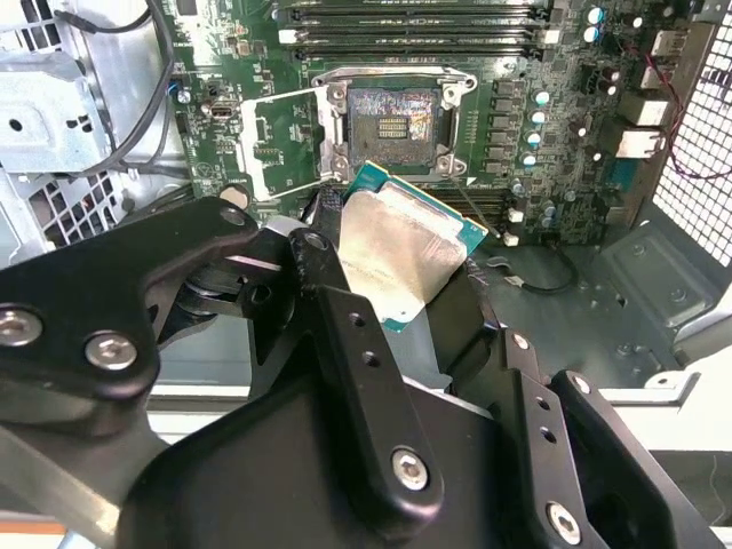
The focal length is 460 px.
By my estimate, the cpu cover at [280, 143] is 12.0 inches from the camera.
The estimated depth of the spot at [120, 432] from the camera is 2.4 inches.
A straight line from the cpu cover at [280, 143] to the spot at [550, 175] would be 7.4 inches long.
The depth offset of the spot at [708, 158] relative to the spot at [399, 289] is 3.3 inches.
